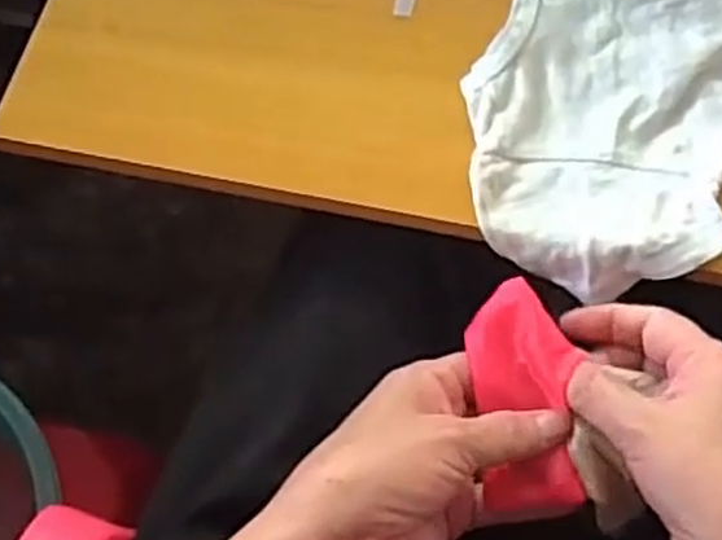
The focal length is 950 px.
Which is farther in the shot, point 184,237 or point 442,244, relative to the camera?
point 184,237

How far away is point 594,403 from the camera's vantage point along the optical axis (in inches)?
15.12

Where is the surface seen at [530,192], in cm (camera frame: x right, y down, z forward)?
(8.0, -3.7, 44.5)

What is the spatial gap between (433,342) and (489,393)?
0.203 feet

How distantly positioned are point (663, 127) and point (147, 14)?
0.267 meters

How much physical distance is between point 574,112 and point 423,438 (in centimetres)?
18.9

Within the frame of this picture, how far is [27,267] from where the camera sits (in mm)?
977

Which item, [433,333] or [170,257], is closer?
[433,333]

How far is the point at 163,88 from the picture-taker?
18.51 inches

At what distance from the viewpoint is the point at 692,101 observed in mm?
461

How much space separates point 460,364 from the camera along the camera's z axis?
41.6 centimetres

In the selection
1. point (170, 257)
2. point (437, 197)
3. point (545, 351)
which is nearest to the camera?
point (545, 351)

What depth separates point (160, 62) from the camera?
47.8 cm

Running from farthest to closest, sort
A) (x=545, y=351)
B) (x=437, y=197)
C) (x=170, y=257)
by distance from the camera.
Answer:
1. (x=170, y=257)
2. (x=437, y=197)
3. (x=545, y=351)

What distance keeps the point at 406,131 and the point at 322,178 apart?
4.9cm

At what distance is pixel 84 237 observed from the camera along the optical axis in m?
1.001

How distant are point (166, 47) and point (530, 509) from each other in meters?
0.286

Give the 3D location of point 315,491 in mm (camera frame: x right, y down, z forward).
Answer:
(-17, 82, 355)

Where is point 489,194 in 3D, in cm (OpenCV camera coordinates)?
(6.0, -3.5, 44.6)

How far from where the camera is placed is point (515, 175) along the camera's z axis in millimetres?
447

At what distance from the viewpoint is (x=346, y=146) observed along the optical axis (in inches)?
18.29

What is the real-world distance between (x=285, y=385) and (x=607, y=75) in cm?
21.9
